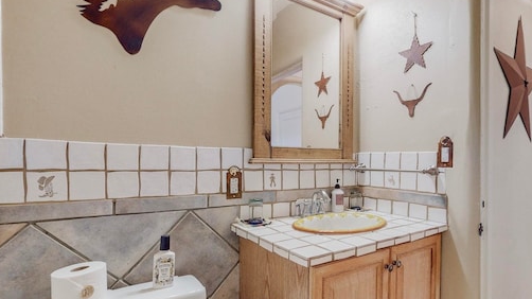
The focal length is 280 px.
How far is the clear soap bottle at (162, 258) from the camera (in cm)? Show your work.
Edges: (164, 234), (163, 287)
True span ≈ 18.4 cm
Span in pixels = sqrt((164 - 163)^2 + (287 - 234)^2) = 53 px
Depth = focal length * true span / span in pixels = 280 * 18.4 / 53 = 97.2 cm
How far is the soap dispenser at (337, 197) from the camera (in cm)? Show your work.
Edges: (337, 178), (337, 212)
True span ≈ 18.5 cm
Span in pixels = 212 - 178 = 34 px
Depth = focal length * true span / span in pixels = 280 * 18.5 / 34 = 152.4 cm
